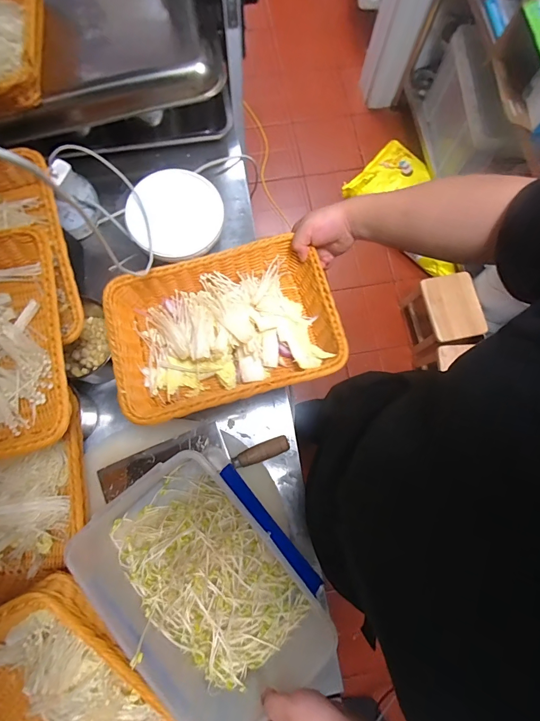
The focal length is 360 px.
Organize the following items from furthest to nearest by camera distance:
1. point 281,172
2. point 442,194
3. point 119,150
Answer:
point 281,172
point 119,150
point 442,194

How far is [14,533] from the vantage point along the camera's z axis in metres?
0.555

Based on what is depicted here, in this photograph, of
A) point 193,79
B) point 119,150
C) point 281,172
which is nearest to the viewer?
point 193,79

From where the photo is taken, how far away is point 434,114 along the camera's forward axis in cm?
172.7

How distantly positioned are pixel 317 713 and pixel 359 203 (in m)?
0.696

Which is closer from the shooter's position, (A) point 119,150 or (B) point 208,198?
(B) point 208,198

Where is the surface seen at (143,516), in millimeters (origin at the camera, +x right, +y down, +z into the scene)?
(-215, 265, 609)

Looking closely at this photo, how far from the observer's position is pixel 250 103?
1862 mm

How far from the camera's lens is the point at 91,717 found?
52.7 centimetres

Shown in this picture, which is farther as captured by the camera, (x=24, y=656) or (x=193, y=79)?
(x=193, y=79)

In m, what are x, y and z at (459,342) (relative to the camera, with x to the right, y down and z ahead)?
(0.731, -0.067, 1.389)

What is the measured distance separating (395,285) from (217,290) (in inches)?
50.96

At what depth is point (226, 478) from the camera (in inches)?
21.46

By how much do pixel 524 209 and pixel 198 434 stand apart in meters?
0.560

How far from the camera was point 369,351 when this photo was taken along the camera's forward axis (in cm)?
164.1

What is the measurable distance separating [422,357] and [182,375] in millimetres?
1219

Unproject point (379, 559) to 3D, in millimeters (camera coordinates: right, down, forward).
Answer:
(106, 193, 344)

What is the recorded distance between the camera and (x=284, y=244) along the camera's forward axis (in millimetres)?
606

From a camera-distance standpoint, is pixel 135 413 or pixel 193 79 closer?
pixel 135 413

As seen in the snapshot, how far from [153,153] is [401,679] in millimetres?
1007

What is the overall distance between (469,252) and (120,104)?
0.732m

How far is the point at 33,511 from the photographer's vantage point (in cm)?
57.2

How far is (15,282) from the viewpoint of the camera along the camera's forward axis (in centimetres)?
59.9
